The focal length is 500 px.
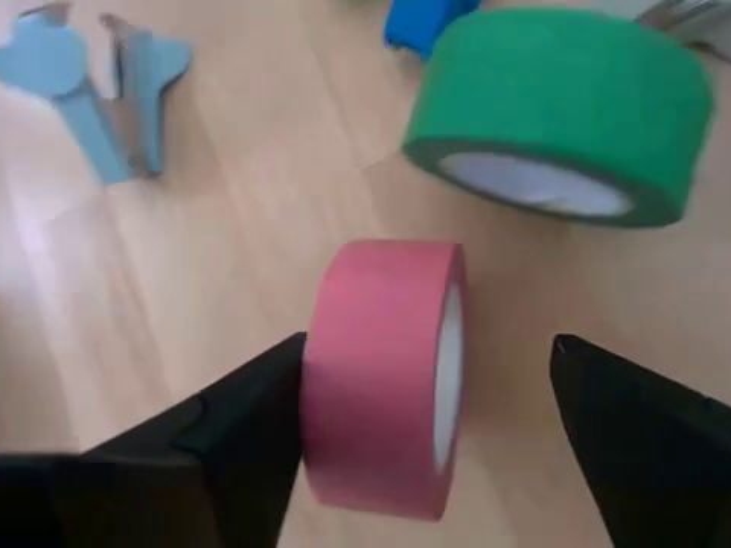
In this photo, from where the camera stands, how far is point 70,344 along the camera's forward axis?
19.2cm

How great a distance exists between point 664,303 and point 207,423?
0.12m

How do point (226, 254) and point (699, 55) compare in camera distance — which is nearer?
point (699, 55)

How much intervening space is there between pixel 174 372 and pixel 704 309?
16.5 centimetres

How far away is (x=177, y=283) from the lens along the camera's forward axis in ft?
0.58

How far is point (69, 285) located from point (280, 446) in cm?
15.1

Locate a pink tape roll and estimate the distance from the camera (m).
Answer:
(383,373), 0.087 m

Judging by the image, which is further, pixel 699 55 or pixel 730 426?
pixel 699 55

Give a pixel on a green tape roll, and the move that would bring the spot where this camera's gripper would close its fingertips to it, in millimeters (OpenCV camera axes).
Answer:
(564, 113), offset (16, -46, -28)

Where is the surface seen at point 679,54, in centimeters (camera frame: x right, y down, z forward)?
(5.3, -3.7, 8.0)

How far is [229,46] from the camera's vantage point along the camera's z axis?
17.6 centimetres

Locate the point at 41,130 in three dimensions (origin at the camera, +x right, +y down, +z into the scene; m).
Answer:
(-0.130, -0.058, 0.205)

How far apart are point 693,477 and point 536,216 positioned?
8.7 cm

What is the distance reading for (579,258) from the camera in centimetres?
13.3

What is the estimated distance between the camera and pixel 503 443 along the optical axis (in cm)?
13.7

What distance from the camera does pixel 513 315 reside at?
138mm

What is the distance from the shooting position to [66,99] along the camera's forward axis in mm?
154

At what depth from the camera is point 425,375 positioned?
3.35 inches

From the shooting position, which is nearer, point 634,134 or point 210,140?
point 634,134
